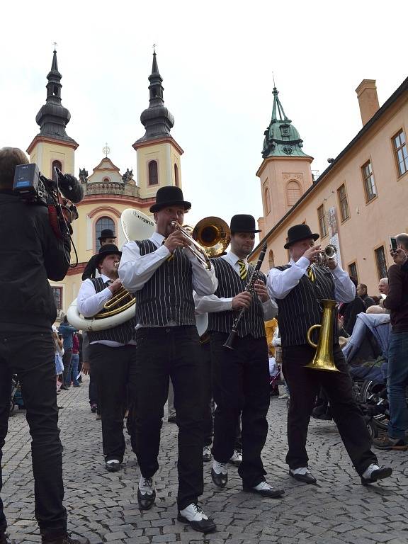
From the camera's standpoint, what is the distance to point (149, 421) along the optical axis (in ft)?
11.2

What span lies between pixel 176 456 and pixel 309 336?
205cm

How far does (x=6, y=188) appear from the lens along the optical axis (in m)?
3.00

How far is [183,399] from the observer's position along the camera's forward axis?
3.35m

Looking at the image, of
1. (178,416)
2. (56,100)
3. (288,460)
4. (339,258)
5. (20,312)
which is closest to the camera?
(20,312)

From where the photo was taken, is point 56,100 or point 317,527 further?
point 56,100

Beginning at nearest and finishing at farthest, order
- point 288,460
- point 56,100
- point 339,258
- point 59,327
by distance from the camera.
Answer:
point 288,460 → point 59,327 → point 339,258 → point 56,100

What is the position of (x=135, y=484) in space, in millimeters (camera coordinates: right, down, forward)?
(-579, 1797, 4102)

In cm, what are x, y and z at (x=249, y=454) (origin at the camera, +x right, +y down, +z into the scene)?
(36, 142, 377)

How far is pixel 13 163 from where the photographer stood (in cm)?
301

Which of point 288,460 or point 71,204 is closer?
point 71,204

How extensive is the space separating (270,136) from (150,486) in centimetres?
4722

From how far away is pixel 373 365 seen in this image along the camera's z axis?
5797 millimetres

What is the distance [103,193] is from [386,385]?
38.8 metres

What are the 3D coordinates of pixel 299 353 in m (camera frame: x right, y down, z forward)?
(0.82, 0.70, 4.15)

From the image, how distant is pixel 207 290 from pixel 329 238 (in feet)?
79.1

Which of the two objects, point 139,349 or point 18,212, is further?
point 139,349

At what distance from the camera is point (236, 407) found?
387cm

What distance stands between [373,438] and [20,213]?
438 cm

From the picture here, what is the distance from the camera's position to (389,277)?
5.21m

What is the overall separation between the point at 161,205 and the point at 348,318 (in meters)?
5.69

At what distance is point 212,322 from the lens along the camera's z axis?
13.8 ft

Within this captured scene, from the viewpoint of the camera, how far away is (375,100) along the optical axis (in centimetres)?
2622
